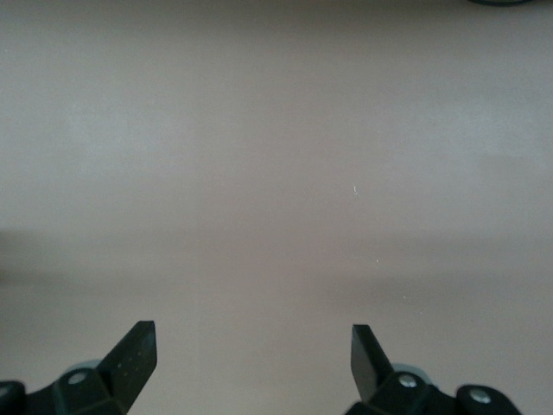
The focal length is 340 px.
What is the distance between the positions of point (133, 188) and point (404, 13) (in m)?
0.513

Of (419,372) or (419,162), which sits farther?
(419,372)

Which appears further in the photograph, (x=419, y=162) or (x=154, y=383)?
(x=154, y=383)

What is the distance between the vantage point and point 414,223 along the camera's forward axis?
0.551m

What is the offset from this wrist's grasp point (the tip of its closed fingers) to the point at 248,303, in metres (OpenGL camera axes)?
(-0.040, -0.100, -0.400)

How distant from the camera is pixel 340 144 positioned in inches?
21.17

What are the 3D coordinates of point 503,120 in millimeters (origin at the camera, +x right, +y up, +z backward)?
(363, 142, -535)

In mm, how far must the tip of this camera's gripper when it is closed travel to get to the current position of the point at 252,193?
392

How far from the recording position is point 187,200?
0.546 m

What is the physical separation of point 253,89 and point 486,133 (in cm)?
38.3

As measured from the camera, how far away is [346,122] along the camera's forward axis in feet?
1.752

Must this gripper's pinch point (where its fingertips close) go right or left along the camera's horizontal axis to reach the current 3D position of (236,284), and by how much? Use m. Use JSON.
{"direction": "left", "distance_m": 0.060}

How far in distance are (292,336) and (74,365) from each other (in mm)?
380

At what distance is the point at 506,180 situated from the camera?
1.785 feet

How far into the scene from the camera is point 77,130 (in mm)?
534

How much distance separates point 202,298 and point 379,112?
16.59 inches

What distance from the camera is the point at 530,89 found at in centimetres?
53.0

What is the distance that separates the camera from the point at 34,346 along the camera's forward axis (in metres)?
0.569

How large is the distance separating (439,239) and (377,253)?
10.6 centimetres

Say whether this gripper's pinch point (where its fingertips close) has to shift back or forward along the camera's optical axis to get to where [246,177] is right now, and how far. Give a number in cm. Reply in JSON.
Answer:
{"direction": "forward", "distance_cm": 37.8}

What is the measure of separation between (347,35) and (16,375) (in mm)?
794

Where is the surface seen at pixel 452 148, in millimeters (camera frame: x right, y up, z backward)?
(281, 98, -539)

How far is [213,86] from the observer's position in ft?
1.732

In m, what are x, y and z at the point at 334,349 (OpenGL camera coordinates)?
(0.096, -0.242, -0.572)
